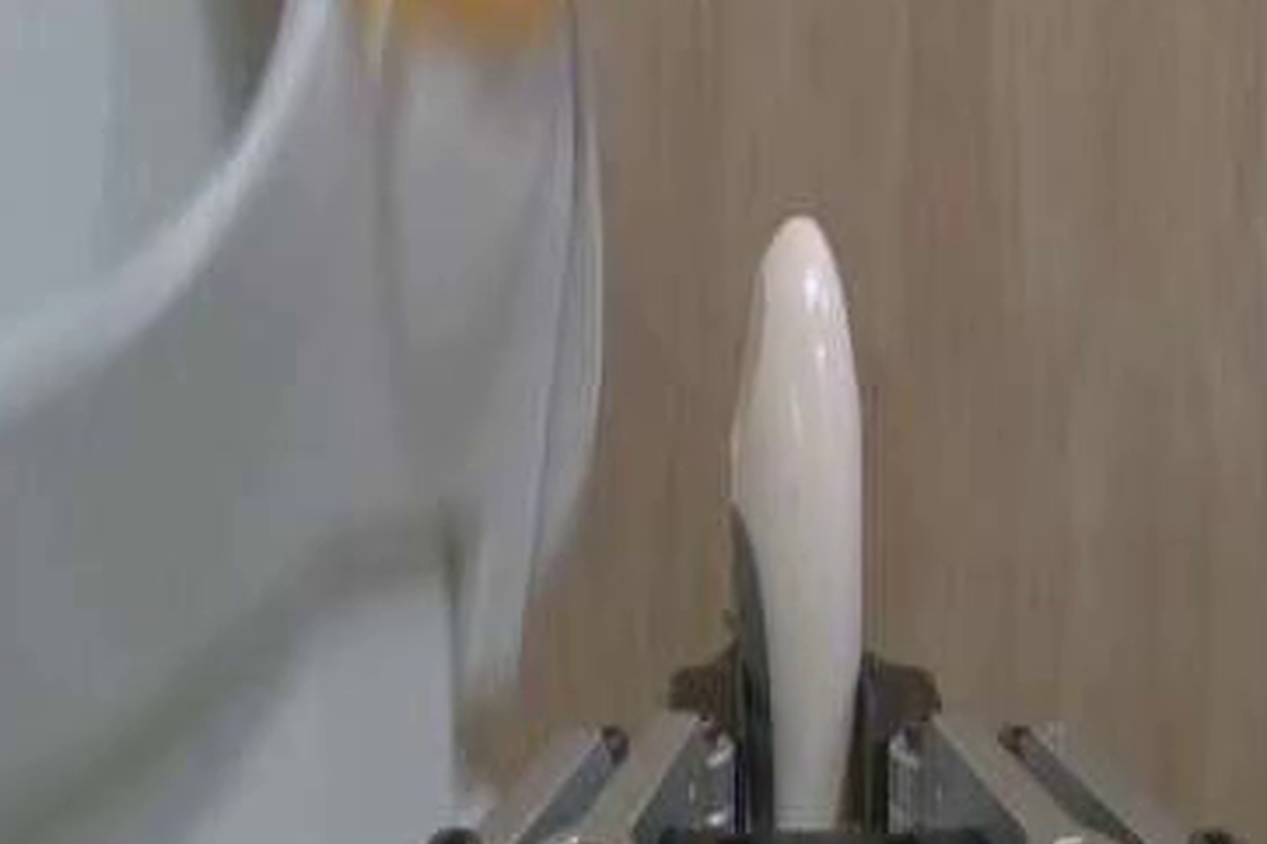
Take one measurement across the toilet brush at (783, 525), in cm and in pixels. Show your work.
True size ~ 2.2 cm
Endpoints: (733, 525), (862, 525)
Apparent size = 862 - 733 = 129 px
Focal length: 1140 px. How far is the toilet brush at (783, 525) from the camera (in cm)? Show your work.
Distance from the camera = focal length * true size / apparent size = 1140 * 2.2 / 129 = 19.4 cm
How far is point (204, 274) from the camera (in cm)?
22.1
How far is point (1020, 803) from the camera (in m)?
0.15
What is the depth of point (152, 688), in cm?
23.2
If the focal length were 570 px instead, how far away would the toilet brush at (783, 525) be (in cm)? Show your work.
Distance from the camera = focal length * true size / apparent size = 570 * 2.2 / 129 = 9.7 cm
